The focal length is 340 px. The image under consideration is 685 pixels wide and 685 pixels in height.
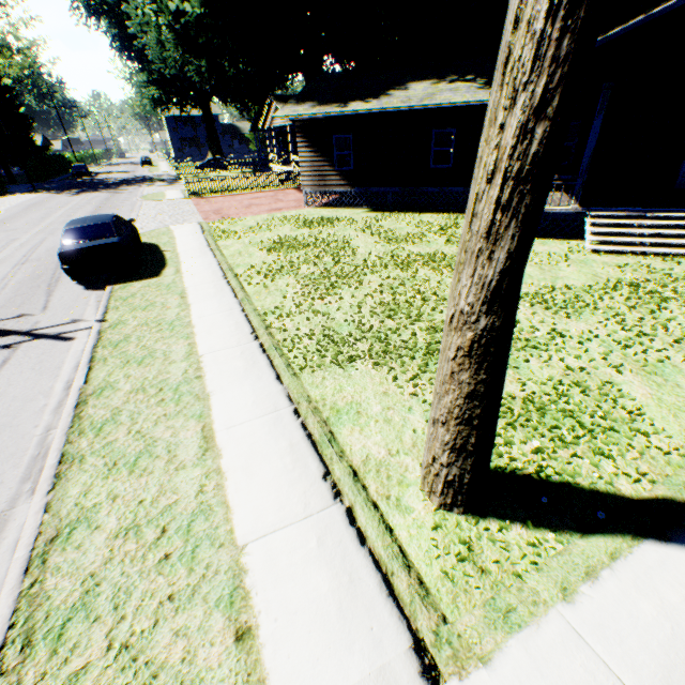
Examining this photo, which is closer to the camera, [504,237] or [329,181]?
[504,237]

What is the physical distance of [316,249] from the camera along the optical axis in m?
12.7

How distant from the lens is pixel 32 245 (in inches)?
603

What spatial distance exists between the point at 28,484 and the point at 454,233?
45.0ft

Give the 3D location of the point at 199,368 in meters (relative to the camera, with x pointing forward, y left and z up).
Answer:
(6.21, 2.59, -0.48)

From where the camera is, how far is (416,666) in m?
2.63

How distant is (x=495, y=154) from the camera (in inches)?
84.4

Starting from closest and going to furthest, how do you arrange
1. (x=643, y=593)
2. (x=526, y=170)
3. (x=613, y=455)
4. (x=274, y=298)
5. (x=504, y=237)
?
1. (x=526, y=170)
2. (x=504, y=237)
3. (x=643, y=593)
4. (x=613, y=455)
5. (x=274, y=298)

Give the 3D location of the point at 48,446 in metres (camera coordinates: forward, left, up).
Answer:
(4.92, 4.22, -1.50)

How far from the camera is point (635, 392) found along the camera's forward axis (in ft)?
17.3

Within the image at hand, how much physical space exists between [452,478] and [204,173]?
4927 cm

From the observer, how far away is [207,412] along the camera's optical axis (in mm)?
5195

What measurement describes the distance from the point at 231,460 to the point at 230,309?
472cm

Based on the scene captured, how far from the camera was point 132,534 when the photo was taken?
11.9 ft

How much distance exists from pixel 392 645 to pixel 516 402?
3551 mm

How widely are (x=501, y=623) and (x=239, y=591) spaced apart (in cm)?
227

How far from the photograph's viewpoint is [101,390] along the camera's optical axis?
5809mm

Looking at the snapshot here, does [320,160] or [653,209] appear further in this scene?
[320,160]

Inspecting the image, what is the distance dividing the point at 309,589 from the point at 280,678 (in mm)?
617

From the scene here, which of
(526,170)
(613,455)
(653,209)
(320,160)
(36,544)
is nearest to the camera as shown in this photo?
(526,170)

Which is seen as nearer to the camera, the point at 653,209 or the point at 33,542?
the point at 33,542

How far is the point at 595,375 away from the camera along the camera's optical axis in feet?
18.6

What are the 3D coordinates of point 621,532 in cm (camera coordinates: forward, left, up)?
(340, -276, -188)
